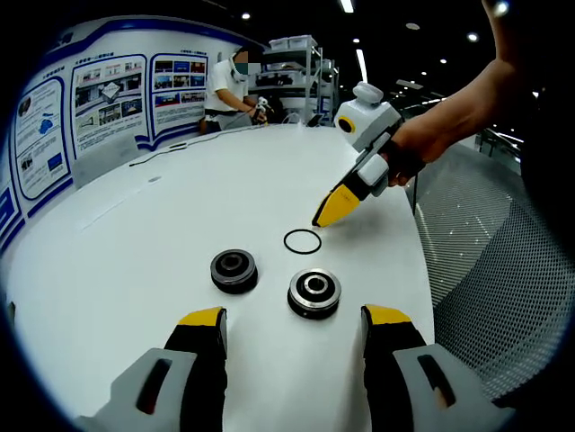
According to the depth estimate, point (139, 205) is 0.293 m from the camera.
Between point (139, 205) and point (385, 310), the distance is 0.421 m.
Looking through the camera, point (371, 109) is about 0.192 m away.
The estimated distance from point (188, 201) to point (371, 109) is 0.325 m.
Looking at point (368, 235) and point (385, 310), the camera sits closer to point (385, 310).
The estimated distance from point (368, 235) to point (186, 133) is 2.685 m.
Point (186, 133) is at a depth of 2.095 m.
